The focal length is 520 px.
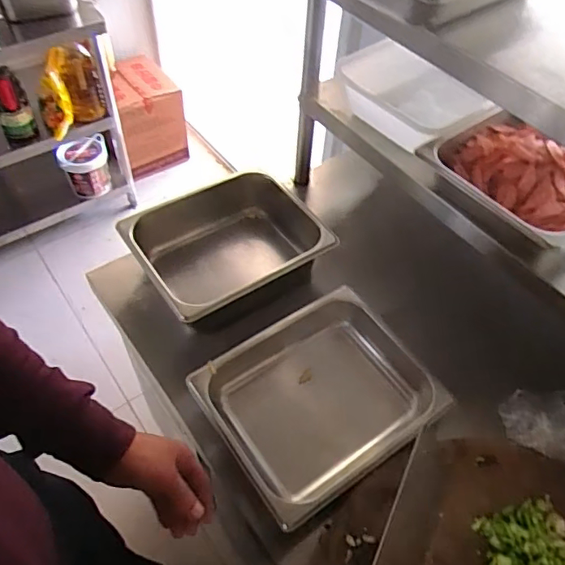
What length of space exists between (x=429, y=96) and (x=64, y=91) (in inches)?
48.02

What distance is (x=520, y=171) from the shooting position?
78.3 centimetres

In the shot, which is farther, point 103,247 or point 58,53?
point 103,247

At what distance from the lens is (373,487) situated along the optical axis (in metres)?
0.699

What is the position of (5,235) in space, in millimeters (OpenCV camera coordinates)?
(-1023, -175, 1931)

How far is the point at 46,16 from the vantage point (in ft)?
5.116

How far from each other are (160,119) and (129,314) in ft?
4.246

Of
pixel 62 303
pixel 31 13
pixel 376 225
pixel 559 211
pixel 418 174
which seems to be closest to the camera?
pixel 559 211

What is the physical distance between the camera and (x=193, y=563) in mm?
1297

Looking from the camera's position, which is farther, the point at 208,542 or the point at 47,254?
the point at 47,254

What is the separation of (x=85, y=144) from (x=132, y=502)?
122.6cm

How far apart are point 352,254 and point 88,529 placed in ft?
3.080

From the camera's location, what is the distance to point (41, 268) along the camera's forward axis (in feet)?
6.361

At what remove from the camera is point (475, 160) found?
859mm

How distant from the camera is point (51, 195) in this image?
193.6 centimetres

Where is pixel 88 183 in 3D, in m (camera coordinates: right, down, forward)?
(-0.715, -0.366, 1.926)

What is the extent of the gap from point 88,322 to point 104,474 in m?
1.383

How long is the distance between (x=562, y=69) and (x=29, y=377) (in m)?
0.730

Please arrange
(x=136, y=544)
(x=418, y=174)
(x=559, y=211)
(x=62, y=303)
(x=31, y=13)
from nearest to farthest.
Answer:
(x=559, y=211), (x=418, y=174), (x=136, y=544), (x=31, y=13), (x=62, y=303)

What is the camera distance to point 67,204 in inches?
76.76

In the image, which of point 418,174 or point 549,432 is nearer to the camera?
point 549,432

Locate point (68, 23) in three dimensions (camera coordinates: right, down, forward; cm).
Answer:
(-64.0, -77.6, 156.7)

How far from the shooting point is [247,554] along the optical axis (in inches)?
52.24
